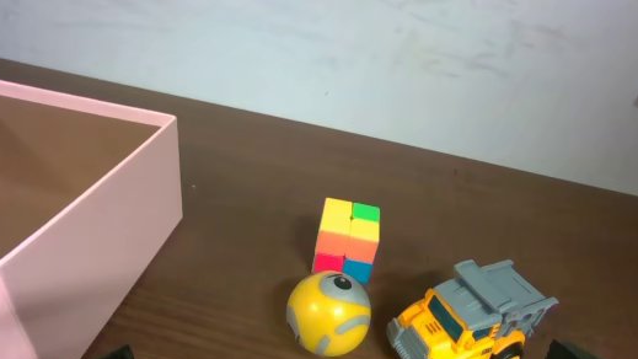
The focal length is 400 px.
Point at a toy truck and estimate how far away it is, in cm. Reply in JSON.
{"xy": [459, 336], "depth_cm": 25.0}
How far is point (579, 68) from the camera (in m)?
0.539
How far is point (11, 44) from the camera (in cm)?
61.2
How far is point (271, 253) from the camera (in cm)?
36.0
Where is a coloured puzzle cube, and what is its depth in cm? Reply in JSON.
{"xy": [347, 245], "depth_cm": 32.4}
